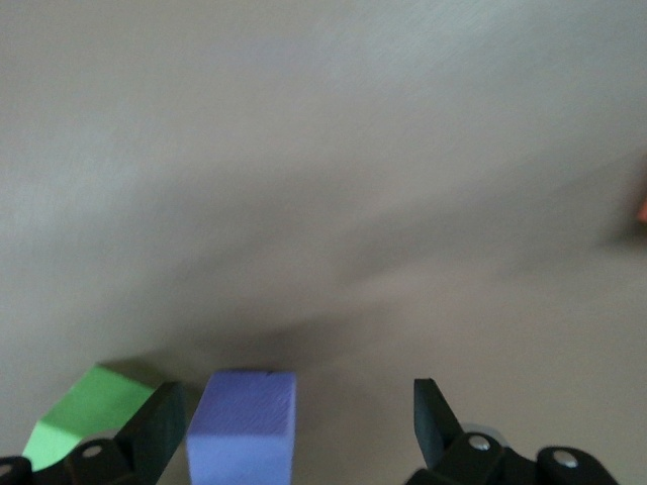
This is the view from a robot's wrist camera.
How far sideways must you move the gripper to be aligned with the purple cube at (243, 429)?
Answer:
left: 3.6 centimetres
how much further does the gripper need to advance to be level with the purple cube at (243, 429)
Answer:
5.5 centimetres
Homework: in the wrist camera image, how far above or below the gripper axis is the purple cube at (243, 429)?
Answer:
down: 5.4 centimetres
